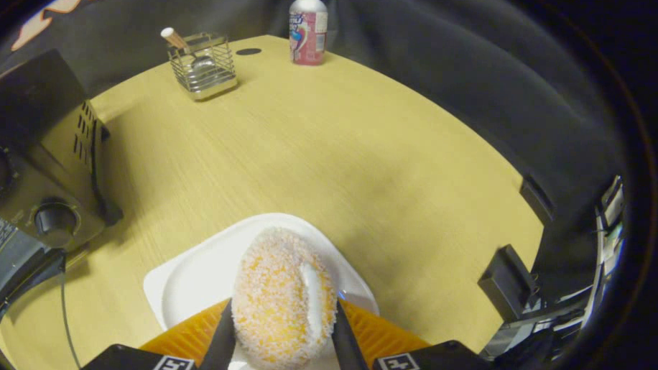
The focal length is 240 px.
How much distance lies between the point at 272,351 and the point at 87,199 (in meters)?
0.187

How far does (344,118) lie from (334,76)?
131 mm

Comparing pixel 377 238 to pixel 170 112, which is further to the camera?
pixel 170 112

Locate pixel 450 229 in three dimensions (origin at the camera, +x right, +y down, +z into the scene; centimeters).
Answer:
(12.3, 4.5, 20.8)

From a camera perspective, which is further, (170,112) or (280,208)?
(170,112)

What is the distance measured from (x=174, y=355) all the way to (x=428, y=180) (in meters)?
0.263

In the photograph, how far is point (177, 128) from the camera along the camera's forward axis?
0.234 m

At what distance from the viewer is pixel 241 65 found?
1.152 feet

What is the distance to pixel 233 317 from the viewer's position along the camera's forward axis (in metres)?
0.100

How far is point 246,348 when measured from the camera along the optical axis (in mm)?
85

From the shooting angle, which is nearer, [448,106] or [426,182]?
[426,182]

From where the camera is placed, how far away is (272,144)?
23.4 cm

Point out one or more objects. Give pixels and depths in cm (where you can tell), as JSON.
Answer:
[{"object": "dark toaster oven", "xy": [19, 174]}, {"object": "wire basket", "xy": [202, 66]}, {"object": "sugar-dusted cream-filled doughnut", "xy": [281, 300]}, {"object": "pink-and-white bottle", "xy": [308, 27]}, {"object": "white plate", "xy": [196, 279], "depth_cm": 13.3}, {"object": "wooden table", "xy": [324, 153], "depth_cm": 23.6}]

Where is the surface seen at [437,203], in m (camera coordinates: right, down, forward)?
(0.113, 0.018, 0.224)

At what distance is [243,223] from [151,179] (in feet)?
0.398

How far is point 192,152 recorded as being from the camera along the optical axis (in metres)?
0.214

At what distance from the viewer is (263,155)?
22.3 centimetres

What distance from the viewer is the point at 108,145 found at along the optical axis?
0.677 feet
